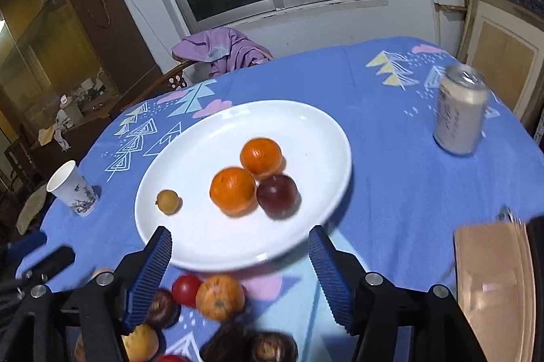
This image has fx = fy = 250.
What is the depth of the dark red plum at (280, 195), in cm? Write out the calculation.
Physical span ~ 3.7 cm
Opposite edges: (260, 206), (297, 188)
Apparent span = sqrt((297 - 260)**2 + (206 - 188)**2) = 41 px
Distance from the camera = focal length * physical span / apparent span = 250 * 3.7 / 41 = 22.6 cm
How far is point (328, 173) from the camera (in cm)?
24.8
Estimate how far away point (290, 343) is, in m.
0.143
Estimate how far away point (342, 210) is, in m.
0.226
